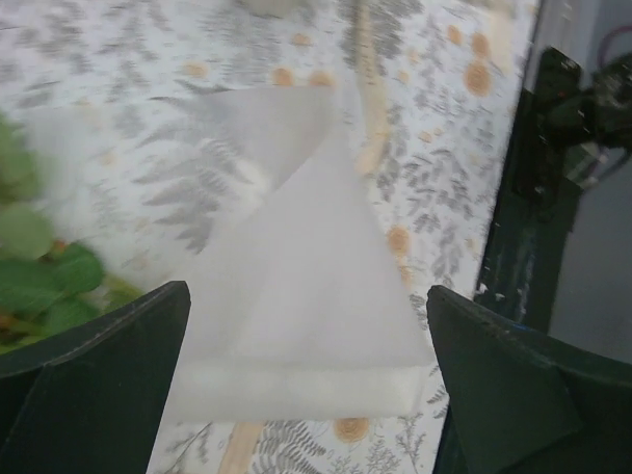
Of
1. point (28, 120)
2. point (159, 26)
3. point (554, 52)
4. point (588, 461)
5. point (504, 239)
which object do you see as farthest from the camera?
point (554, 52)

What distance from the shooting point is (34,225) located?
0.868 feet

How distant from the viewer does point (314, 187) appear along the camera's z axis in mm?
395

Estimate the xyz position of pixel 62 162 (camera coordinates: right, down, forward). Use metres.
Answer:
(-0.198, -0.058, 0.314)

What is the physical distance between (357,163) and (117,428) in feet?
1.155

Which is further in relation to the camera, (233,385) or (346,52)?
(346,52)

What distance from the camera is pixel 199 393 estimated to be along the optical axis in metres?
0.347

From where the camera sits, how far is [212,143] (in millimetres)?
360

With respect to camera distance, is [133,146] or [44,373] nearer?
[44,373]

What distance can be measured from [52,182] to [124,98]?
0.088m

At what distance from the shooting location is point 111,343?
0.092 meters

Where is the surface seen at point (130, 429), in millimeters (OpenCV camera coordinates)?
(-47, 49, 101)

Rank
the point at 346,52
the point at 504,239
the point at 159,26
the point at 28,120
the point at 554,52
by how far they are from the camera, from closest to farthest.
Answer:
the point at 28,120 → the point at 159,26 → the point at 346,52 → the point at 504,239 → the point at 554,52

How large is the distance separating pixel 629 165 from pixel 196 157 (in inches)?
23.67

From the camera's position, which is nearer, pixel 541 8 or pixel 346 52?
pixel 346 52

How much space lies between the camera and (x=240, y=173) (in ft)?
1.208

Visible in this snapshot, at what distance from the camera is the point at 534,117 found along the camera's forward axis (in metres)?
0.507

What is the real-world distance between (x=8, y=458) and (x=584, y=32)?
0.720 meters

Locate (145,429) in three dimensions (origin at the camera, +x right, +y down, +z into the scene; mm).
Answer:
(-47, 53, 111)

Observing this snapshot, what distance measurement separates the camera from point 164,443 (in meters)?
0.335

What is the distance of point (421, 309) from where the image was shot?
43.8cm

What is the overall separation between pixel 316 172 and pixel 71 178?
21.0cm

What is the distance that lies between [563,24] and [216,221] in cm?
53.0
